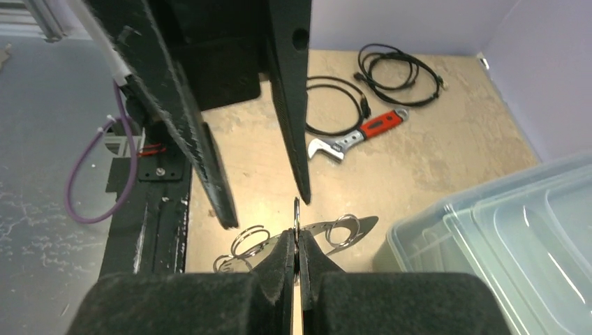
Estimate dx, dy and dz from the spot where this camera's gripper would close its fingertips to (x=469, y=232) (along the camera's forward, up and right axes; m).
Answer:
(0.150, -0.034, 0.168)

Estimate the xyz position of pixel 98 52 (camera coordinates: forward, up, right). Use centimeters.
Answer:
(62.8, 24.9, -42.7)

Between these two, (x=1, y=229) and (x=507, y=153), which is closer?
(x=1, y=229)

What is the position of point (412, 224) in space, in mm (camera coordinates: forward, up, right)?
(369, -64, 135)

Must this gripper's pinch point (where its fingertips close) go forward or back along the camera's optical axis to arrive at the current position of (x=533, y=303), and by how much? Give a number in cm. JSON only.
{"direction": "forward", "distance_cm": 11.7}

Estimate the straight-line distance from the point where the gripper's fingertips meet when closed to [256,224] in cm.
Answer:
35.7

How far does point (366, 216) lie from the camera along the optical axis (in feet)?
1.718

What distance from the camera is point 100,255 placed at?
1.413 ft

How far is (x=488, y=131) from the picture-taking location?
0.674 m

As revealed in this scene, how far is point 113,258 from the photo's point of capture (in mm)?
431

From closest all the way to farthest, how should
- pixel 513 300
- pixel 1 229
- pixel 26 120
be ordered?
pixel 513 300, pixel 1 229, pixel 26 120

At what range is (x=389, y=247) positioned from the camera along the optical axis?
393mm

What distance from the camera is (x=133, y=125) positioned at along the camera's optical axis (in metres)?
0.532

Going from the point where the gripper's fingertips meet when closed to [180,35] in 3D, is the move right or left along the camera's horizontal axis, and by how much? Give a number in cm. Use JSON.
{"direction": "left", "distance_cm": 5.5}

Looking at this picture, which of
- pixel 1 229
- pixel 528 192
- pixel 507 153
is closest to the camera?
pixel 528 192

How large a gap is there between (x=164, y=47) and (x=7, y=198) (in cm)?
51.9

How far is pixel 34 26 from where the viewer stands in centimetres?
64.1

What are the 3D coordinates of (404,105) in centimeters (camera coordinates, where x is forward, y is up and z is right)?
(67.0, 14.7, 22.8)

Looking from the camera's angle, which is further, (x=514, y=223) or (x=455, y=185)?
(x=455, y=185)

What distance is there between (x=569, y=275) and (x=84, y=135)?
695 millimetres

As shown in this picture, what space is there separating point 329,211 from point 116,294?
1.626 feet

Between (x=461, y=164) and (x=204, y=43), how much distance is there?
59.8 cm

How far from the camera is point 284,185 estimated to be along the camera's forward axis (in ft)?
1.759

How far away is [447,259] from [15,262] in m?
0.556

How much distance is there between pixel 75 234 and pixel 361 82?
2.007 feet

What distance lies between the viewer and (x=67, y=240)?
1.428ft

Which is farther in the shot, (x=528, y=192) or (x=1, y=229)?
(x=1, y=229)
